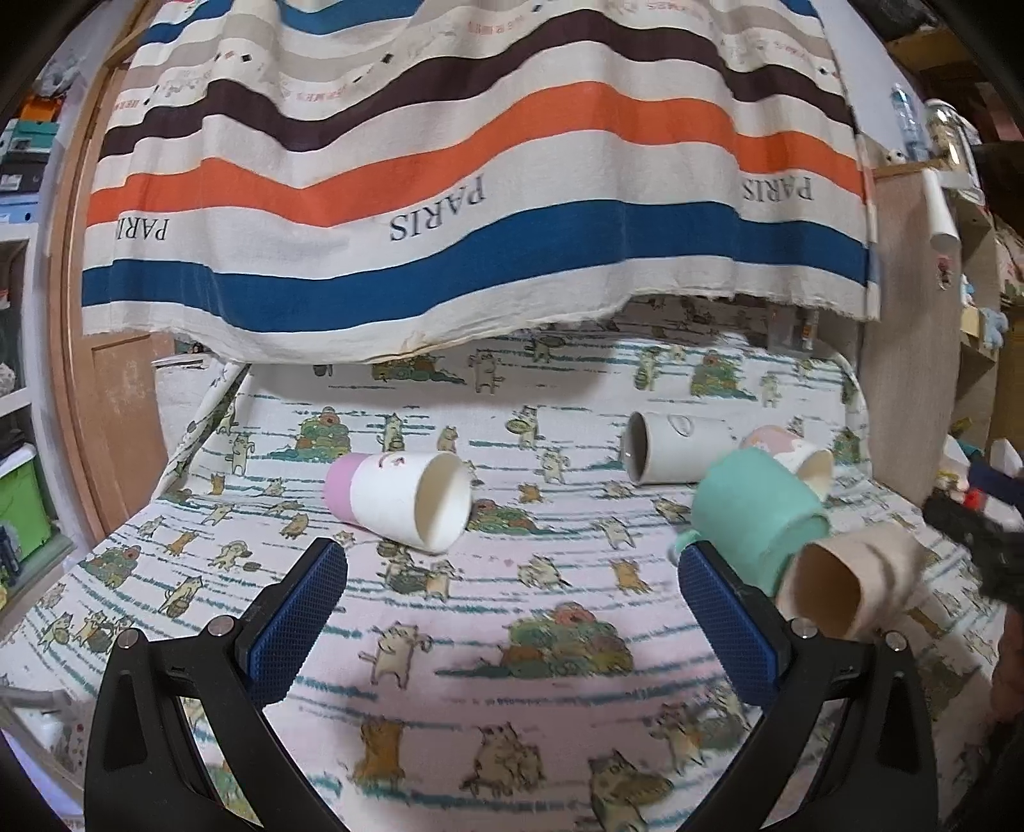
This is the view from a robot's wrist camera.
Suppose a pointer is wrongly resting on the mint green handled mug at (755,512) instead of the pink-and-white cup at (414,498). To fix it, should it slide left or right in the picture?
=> left
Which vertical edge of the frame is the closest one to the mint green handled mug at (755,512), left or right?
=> right
